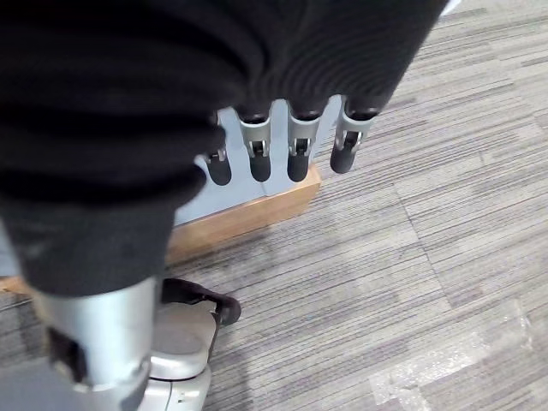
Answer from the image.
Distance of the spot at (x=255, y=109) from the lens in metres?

approximately 0.111 m

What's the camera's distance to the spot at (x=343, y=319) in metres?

approximately 0.594 m

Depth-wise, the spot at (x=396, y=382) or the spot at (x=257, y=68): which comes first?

the spot at (x=257, y=68)

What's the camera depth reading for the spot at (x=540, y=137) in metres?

approximately 0.697 m

